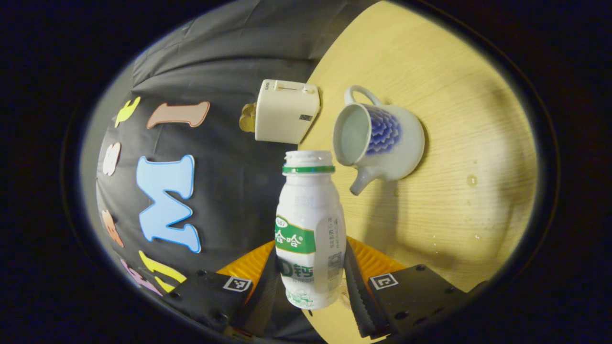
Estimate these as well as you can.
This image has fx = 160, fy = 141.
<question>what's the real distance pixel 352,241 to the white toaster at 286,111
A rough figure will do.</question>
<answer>Approximately 14 inches.</answer>
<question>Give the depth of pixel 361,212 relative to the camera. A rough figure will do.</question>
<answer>Around 9 inches.</answer>
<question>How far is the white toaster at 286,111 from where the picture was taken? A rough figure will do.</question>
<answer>I'd say 14 inches.</answer>
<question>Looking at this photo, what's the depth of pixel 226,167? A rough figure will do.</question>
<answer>18 inches.</answer>
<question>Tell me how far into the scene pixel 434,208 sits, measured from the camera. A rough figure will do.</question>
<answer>Looks like 4 inches.</answer>
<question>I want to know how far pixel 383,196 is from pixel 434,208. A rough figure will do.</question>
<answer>Just about 3 inches.</answer>
